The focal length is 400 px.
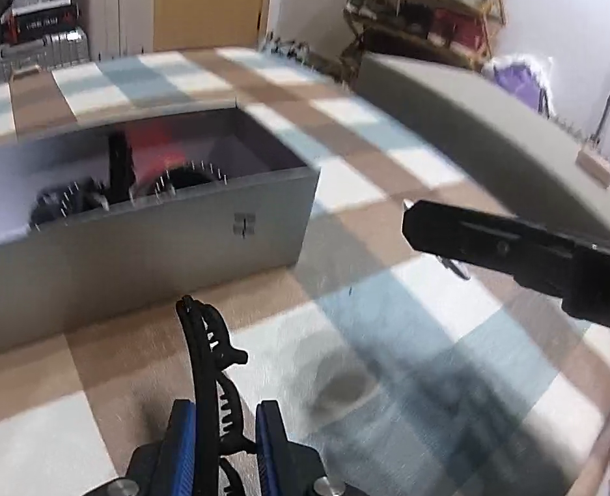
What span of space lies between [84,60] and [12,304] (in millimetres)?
1415

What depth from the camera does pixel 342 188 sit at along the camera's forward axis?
320 millimetres

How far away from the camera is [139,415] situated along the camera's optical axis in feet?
0.482

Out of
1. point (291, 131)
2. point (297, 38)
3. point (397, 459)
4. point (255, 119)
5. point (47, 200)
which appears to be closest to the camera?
point (397, 459)

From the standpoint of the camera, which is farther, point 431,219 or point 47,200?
point 47,200

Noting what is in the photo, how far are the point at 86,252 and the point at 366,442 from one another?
0.148 m

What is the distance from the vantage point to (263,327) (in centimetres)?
19.8

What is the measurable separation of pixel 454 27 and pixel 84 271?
153.8cm

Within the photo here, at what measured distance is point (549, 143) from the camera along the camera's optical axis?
48.4 cm

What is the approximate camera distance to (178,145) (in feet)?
0.813

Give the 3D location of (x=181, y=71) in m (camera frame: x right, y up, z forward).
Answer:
(-0.151, 0.242, 0.484)

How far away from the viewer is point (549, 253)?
100 mm

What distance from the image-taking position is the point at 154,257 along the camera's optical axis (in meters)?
0.172

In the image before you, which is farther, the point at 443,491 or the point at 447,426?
the point at 447,426

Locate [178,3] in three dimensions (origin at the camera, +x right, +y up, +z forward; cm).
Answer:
(-61.9, 141.4, 188.7)

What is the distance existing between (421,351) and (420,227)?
0.320 ft

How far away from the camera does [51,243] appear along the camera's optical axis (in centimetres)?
13.5

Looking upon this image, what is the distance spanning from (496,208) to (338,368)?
0.274 meters

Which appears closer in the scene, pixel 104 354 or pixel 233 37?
pixel 104 354

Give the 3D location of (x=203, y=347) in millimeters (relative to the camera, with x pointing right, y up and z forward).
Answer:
(-33, -32, 125)

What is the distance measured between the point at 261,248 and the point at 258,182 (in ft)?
0.141

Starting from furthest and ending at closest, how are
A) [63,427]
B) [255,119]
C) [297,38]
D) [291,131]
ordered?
1. [297,38]
2. [291,131]
3. [255,119]
4. [63,427]

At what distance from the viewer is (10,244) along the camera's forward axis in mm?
123
